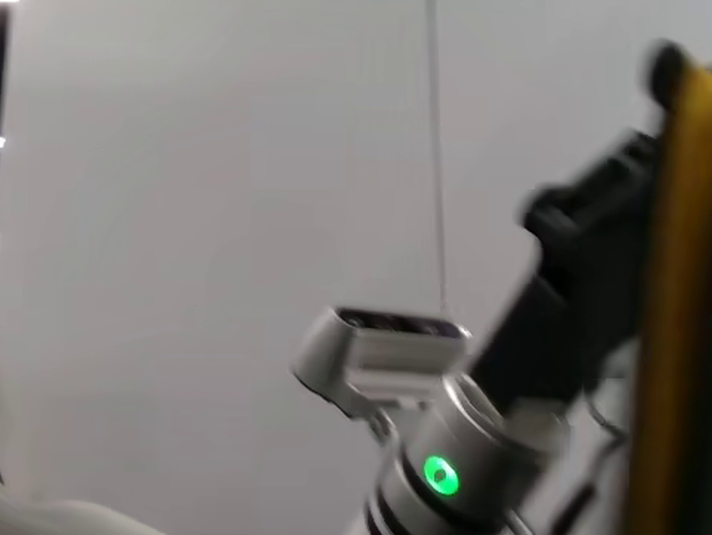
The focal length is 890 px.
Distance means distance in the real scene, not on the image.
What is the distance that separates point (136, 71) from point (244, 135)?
0.378 ft

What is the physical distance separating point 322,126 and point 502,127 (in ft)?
0.562

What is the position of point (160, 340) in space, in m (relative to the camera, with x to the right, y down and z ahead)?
(-0.162, 0.061, 0.743)

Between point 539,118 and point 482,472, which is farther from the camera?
point 539,118

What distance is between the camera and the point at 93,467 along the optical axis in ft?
2.323

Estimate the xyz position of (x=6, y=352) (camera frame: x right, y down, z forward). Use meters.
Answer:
(-0.282, 0.069, 0.728)

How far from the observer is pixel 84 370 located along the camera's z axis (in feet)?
2.398

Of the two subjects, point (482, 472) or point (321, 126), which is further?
point (321, 126)

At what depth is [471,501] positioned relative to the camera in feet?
1.261

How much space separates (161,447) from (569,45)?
543 mm

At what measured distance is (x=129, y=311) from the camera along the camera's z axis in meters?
0.748

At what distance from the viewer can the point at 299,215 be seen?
78.8cm

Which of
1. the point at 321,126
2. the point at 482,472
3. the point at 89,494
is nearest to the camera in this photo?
the point at 482,472

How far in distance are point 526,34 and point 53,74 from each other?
449 millimetres

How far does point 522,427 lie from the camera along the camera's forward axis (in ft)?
1.241

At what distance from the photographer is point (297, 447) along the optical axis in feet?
2.383

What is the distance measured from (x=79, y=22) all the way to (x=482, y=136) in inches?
15.19

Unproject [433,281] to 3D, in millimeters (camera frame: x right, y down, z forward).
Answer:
(68, 12, 786)

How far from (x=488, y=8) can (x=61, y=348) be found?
51.4cm

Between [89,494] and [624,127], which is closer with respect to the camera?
[89,494]

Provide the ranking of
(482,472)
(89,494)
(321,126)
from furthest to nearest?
(321,126)
(89,494)
(482,472)

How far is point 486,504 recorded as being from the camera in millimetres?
385

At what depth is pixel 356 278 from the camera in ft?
2.548
